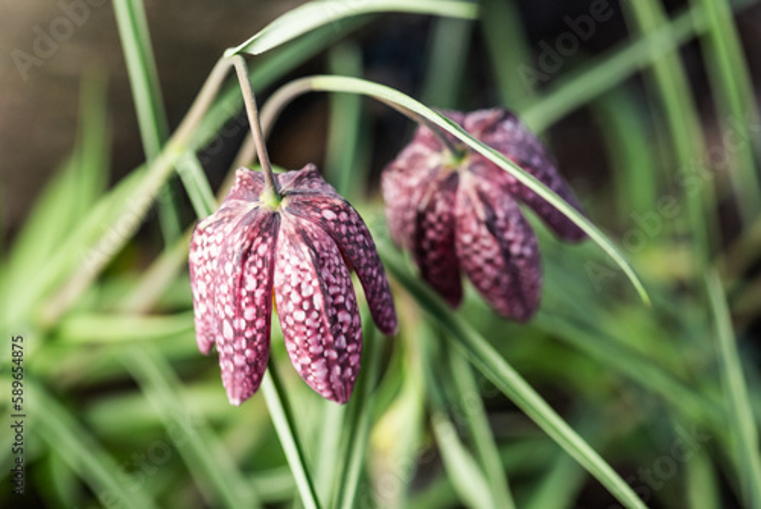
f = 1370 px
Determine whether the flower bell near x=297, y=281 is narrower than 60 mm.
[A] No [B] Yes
B

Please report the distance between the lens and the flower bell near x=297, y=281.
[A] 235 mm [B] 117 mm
A

